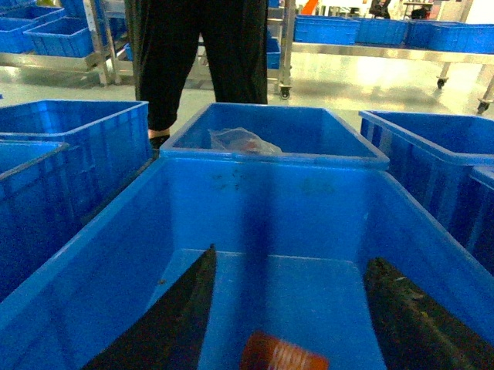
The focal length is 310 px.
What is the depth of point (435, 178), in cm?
50.3
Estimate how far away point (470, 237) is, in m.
0.451
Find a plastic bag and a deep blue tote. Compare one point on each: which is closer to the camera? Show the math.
Plastic bag: pixel (239, 140), depth ~ 69.4 cm
Deep blue tote: pixel (255, 197), depth ~ 45.4 cm
Comparison: 45.4 < 69.4
Closer: deep blue tote
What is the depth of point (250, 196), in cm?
45.3
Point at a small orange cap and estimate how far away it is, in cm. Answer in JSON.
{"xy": [282, 356], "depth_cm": 28.4}
